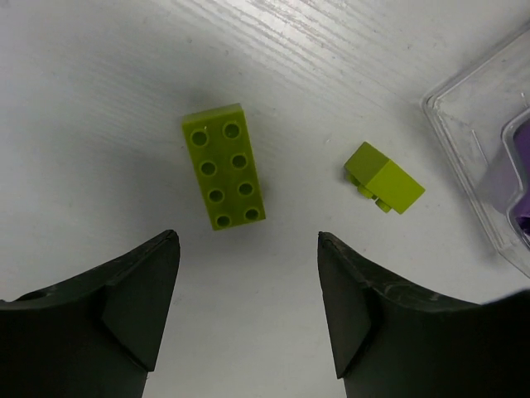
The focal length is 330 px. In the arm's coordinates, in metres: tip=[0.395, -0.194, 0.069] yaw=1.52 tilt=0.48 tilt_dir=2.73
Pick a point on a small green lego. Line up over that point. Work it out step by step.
Small green lego: at (383, 177)
Spot straight below the gripper: (238, 206)
Gap right in the picture ≈ 0.074 m
Gap up in the picture ≈ 0.018 m
Picture right, in the arm's axes = (cos(yaw), sin(yaw)) = (cos(1.52), sin(1.52)) = (0.051, 0.999)
Picture up, in the arm's axes = (-sin(yaw), cos(yaw)) = (-0.999, 0.051)
Move = gap right × picture right + gap up × picture up = 0.074 × (0.051, 0.999) + 0.018 × (-0.999, 0.051) = (-0.014, 0.075) m
Goal = tip + move = (0.395, -0.194) + (-0.014, 0.075) = (0.381, -0.119) m
Length of the move = √((-0.014)² + 0.075²) = 0.076 m
Lined up to begin with (within 0.02 m)? 0.076 ≥ 0.02, so no
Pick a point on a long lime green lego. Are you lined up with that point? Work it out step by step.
Long lime green lego: at (224, 166)
Spot straight below the gripper: (238, 206)
Gap right in the picture ≈ -0.007 m
Gap up in the picture ≈ 0.025 m
Picture right, in the arm's axes = (cos(yaw), sin(yaw)) = (cos(1.52), sin(1.52)) = (0.051, 0.999)
Picture up, in the arm's axes = (-sin(yaw), cos(yaw)) = (-0.999, 0.051)
Move = gap right × picture right + gap up × picture up = -0.007 × (0.051, 0.999) + 0.025 × (-0.999, 0.051) = (-0.025, -0.006) m
Goal = tip + move = (0.395, -0.194) + (-0.025, -0.006) = (0.370, -0.200) m
Length of the move = √((-0.025)² + (-0.006)²) = 0.026 m
Lined up (within 0.02 m)? 0.026 ≥ 0.02, so no
